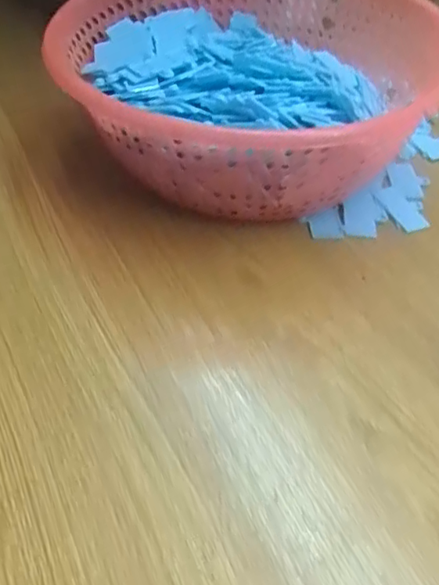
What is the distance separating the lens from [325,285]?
17.13 inches

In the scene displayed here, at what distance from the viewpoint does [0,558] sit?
280 mm

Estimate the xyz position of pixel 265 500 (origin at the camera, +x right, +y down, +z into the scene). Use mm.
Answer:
(24, 107, 311)

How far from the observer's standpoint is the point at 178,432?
336 millimetres

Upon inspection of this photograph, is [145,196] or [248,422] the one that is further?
[145,196]

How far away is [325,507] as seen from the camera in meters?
0.31

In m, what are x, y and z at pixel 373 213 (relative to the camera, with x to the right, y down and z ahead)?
(0.128, -0.066, 0.491)

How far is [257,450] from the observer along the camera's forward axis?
331 millimetres

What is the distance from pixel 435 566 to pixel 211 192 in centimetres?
27.0

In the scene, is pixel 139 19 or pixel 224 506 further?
pixel 139 19

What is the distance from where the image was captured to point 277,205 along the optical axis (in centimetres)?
43.3

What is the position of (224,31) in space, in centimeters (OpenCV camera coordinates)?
(0.6, -27.5, 61.4)

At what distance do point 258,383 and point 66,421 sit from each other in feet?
0.37

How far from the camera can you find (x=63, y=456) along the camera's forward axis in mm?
320

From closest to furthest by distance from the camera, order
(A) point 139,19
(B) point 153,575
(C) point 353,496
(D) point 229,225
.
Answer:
1. (B) point 153,575
2. (C) point 353,496
3. (D) point 229,225
4. (A) point 139,19

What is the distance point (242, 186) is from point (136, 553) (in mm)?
247

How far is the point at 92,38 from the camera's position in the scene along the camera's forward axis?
52.6 cm

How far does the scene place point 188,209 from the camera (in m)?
0.47

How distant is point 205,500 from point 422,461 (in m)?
0.12

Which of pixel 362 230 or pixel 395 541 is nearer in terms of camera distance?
pixel 395 541

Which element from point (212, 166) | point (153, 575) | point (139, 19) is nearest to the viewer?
point (153, 575)

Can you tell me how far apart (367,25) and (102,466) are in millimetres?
489
